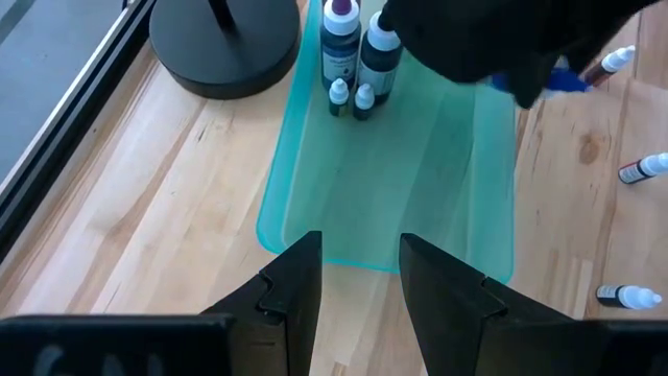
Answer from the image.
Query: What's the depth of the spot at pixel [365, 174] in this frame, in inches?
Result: about 12.8 inches
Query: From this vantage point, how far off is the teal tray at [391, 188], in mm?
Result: about 322 millimetres
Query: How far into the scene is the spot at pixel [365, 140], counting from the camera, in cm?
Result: about 33.6 centimetres
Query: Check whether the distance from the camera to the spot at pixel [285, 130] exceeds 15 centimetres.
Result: yes
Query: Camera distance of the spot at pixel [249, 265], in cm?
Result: about 30.1 centimetres
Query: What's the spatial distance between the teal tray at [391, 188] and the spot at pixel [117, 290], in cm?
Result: about 26.2 centimetres
